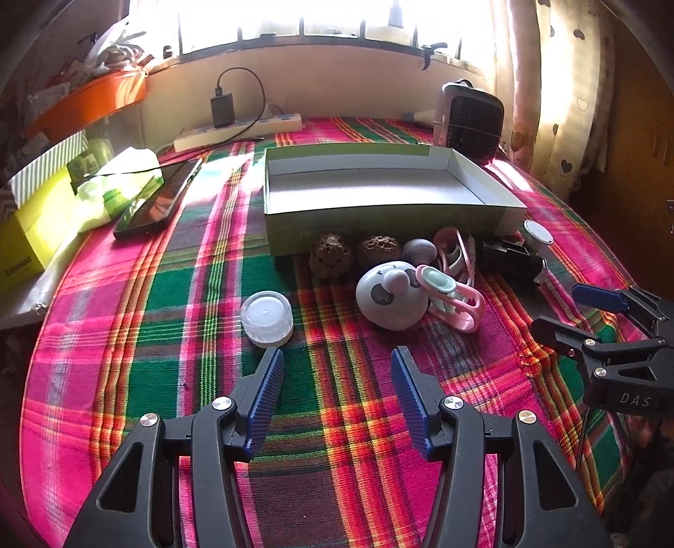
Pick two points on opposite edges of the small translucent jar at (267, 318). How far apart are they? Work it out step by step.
Physical span ≈ 2.7 cm
Edge pixels: (241, 323), (293, 315)
Span in the image = √((293 - 241)² + (323 - 315)²) = 53 px
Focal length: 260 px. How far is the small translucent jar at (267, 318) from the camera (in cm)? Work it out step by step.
Distance = focal length × physical span / span in the image = 260 × 2.7 / 53 = 13.2 cm
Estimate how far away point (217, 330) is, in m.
0.141
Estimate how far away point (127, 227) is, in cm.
20.6
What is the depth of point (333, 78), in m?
0.458
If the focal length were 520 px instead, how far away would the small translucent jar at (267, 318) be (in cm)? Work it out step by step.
Distance = focal length × physical span / span in the image = 520 × 2.7 / 53 = 26.5 cm
